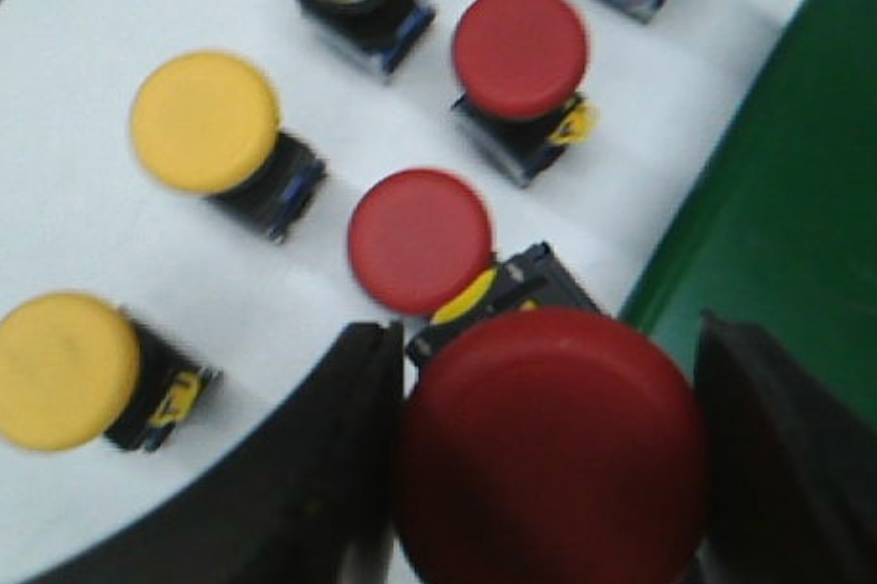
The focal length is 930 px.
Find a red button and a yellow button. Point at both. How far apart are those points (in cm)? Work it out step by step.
Red button: at (551, 453), depth ≈ 10.8 cm
Yellow button: at (58, 367), depth ≈ 23.3 cm
Gap across the image ≈ 12.2 cm
Depth gap = 23.3 - 10.8 = 12.5 cm
Total distance = √(gap across the image² + depth gap²) = √(12.2² + 12.5²) = 17.5 cm
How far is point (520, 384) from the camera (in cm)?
10.8
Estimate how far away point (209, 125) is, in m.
0.245
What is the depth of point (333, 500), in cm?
8.4
